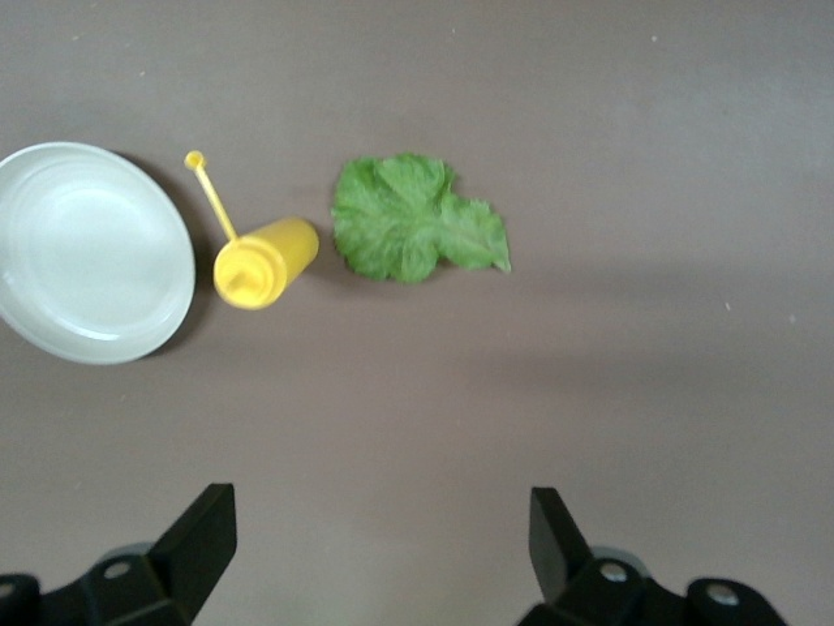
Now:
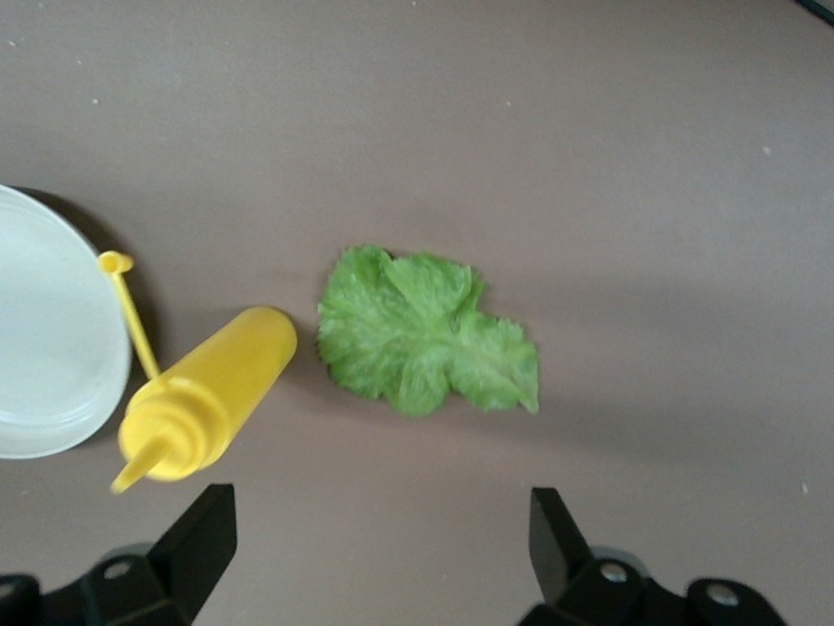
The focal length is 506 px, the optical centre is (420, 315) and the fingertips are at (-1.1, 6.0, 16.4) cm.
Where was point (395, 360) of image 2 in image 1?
[395, 245]
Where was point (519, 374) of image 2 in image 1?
[491, 243]
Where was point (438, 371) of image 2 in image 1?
[428, 243]
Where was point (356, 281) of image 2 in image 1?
[358, 183]
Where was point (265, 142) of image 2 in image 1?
[274, 88]
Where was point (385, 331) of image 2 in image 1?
[384, 222]
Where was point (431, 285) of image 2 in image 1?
[414, 176]
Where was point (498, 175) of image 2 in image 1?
[454, 87]
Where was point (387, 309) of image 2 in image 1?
[384, 204]
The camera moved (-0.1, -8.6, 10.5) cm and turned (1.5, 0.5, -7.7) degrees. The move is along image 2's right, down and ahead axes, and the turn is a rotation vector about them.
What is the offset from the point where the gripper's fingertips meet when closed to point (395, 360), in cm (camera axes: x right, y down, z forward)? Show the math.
Match in image 1: (395, 245)
Lens distortion: small
Corrected for the turn = (395, 245) rotated by (-1.5, -0.5, 7.7) degrees = (399, 255)
Parallax in y = 255 - 360 = -105 px
Pixels from centre = 255 - 315 = -60 px
Depth = (focal length * move down - pixels from centre * move ahead) / parallax = (506 * (-8.6) - (-60) * 10.5) / (-105) = (-4351.6 - (-630)) / (-105) = -3721.6 / (-105) = 35.4 cm
Right of the camera = (x - centre x) * depth / focal length = (395 - 420) * 35.4 / 506 = -1.7 cm
Down from the camera = (y - centre y) * depth / focal length = (360 - 315) * 35.4 / 506 = 3.1 cm
Offset = (right, down, depth) - fingertips = (-1.7, 3.1, 35.4) - (-1.1, 6.0, 16.4) = (-0.6, -2.9, 19.0) cm
Between the fingers? no
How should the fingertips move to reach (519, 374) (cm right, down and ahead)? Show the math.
Match in image 1: (491, 243)
Lens distortion: small
Corrected for the turn = (491, 243) rotated by (-1.5, -0.5, 7.7) degrees = (494, 266)
Parallax in y = 266 - 374 = -108 px
Pixels from centre = 266 - 315 = -49 px
Depth = (focal length * move down - pixels from centre * move ahead) / parallax = (506 * (-8.6) - (-49) * 10.5) / (-108) = (-4351.6 - (-514.5)) / (-108) = -3837.1 / (-108) = 35.5 cm
Right of the camera = (x - centre x) * depth / focal length = (519 - 420) * 35.5 / 506 = 6.9 cm
Down from the camera = (y - centre y) * depth / focal length = (374 - 315) * 35.5 / 506 = 4.1 cm
Offset = (right, down, depth) - fingertips = (6.9, 4.1, 35.5) - (-1.1, 6.0, 16.4) = (8.0, -1.9, 19.1) cm
Between the fingers? no
